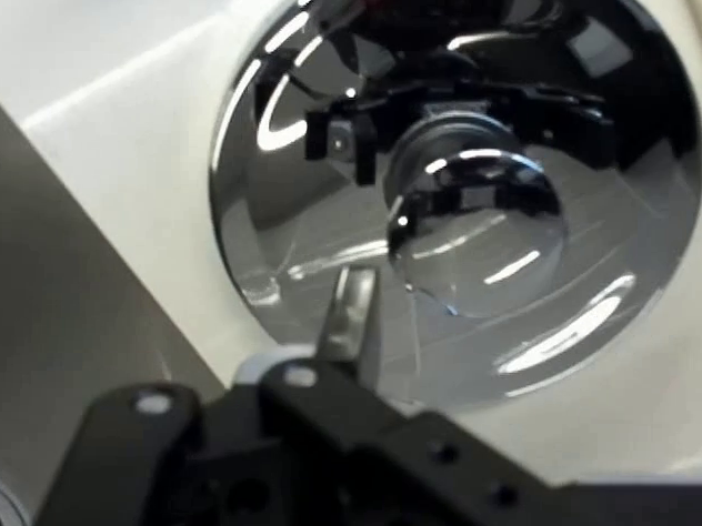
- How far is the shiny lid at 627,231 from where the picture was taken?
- Approximately 22 cm.
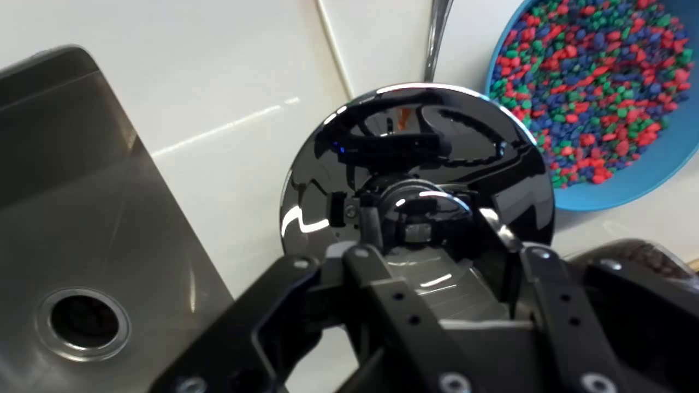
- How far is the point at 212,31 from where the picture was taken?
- Approximately 29 cm.
